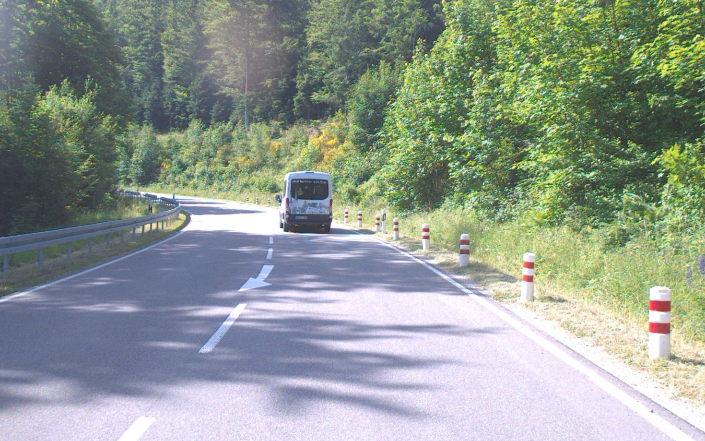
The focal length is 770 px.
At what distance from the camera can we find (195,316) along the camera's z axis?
1019 centimetres

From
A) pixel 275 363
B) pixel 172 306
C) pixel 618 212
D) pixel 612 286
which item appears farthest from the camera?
pixel 618 212

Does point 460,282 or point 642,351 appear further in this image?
point 460,282

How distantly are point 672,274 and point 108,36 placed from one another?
198ft

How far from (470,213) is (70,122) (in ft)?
69.5

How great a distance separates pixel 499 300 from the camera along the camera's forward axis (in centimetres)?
1223

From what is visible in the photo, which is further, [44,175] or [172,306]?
[44,175]

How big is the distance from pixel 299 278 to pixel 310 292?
2.29 m

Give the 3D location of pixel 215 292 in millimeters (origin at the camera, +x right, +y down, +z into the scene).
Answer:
(-2243, 1123, 12737)

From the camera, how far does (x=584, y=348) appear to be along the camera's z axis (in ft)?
27.5

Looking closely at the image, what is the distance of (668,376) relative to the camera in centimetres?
684

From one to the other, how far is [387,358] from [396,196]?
29.4 m

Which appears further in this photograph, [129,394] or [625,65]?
[625,65]

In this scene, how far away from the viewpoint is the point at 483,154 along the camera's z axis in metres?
26.0

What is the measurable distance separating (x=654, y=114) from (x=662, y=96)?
0.76 metres

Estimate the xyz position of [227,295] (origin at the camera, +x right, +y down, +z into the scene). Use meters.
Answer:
(-2.00, 1.14, 12.44)

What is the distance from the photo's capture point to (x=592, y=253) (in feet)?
51.2

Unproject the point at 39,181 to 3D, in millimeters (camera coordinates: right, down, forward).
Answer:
(-13666, -1648, 34107)

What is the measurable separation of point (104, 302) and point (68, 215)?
92.1ft

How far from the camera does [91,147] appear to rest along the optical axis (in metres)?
45.7

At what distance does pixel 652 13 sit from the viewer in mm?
17381

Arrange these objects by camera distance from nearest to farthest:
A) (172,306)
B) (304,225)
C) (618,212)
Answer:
1. (172,306)
2. (618,212)
3. (304,225)

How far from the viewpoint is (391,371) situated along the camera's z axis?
7079 mm
